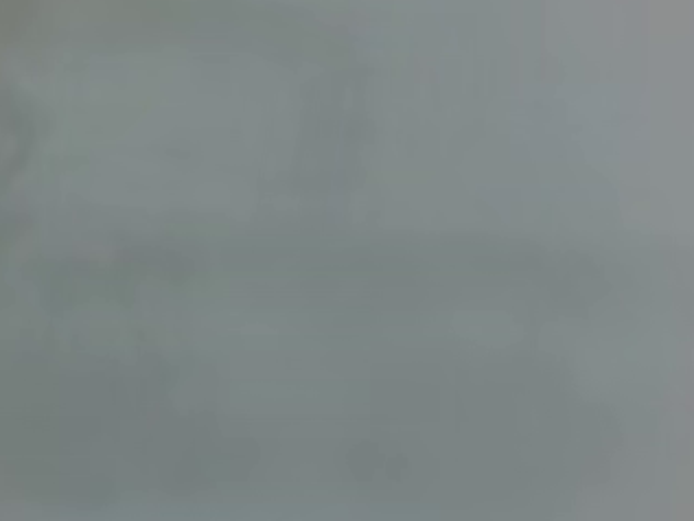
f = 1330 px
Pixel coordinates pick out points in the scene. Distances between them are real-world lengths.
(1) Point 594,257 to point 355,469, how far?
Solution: approx 0.141 m
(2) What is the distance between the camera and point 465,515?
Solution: About 0.496 m from the camera.
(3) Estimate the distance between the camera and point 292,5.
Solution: 0.626 m.
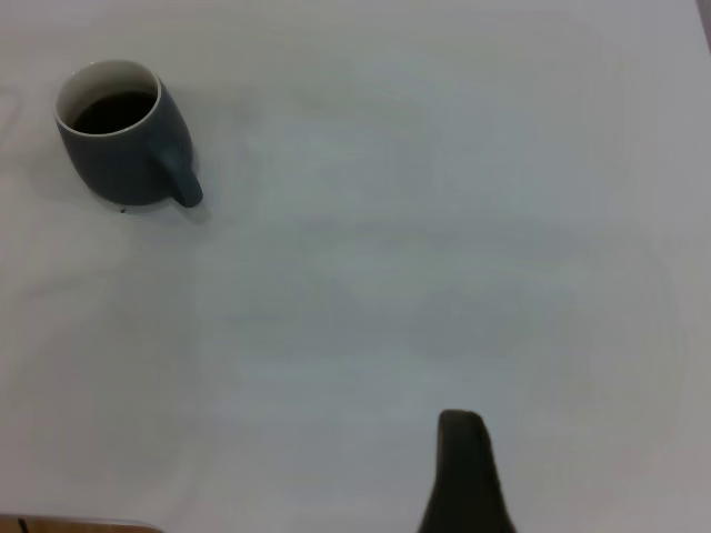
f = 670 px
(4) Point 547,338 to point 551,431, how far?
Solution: approx 0.071 m
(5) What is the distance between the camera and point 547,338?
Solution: About 0.504 m from the camera.
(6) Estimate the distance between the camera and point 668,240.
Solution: 0.547 m.
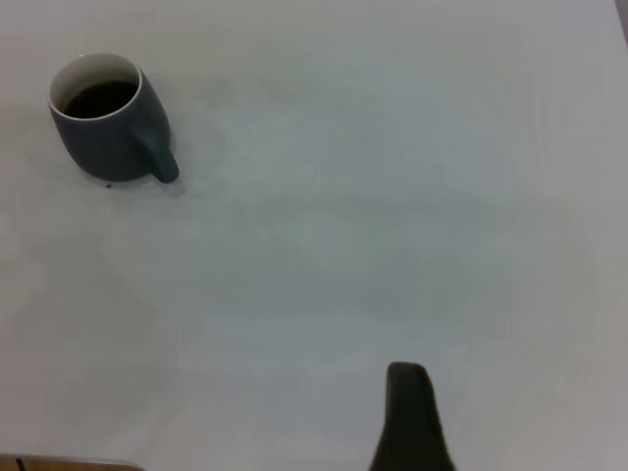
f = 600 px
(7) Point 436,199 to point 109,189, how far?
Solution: approx 0.302 m
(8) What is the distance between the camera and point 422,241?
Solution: About 0.530 m from the camera.
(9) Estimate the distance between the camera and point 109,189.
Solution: 0.555 m.
